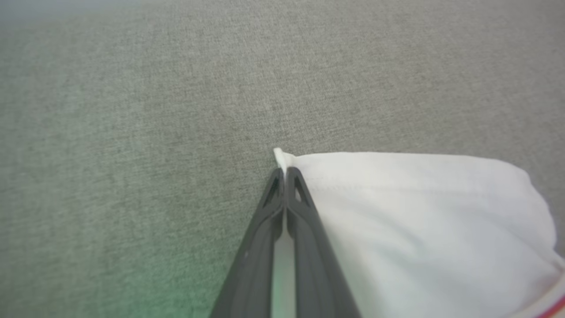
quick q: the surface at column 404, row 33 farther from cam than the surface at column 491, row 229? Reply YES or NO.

YES.

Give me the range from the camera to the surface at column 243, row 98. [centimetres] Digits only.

11.0

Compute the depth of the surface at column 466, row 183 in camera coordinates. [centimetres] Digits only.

10.8

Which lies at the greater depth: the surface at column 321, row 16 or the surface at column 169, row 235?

surface at column 321, row 16

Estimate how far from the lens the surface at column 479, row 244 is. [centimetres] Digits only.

10.0

